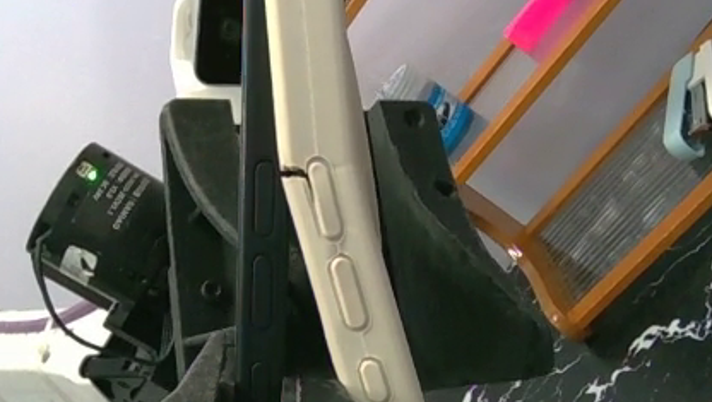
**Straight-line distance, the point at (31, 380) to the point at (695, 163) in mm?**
488 millimetres

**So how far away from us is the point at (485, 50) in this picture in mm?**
738 millimetres

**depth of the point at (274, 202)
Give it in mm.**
124 millimetres

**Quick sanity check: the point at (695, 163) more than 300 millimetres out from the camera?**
yes

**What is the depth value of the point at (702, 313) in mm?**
496 millimetres

